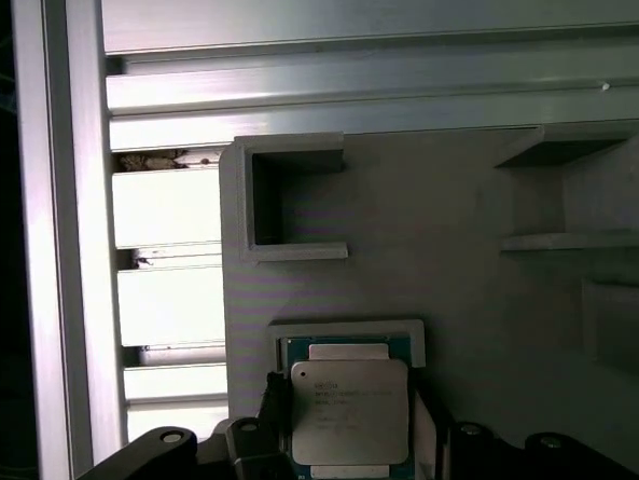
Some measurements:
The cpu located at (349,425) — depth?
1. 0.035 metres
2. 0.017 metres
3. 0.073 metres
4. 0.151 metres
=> 4.
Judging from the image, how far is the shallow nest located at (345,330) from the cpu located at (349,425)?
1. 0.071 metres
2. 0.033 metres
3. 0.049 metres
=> 2.
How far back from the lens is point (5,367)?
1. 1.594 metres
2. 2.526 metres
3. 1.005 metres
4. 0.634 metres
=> 3.
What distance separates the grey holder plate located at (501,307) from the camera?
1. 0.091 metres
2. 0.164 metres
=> 2.
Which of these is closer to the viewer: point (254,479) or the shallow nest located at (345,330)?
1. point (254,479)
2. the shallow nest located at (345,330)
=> 1.
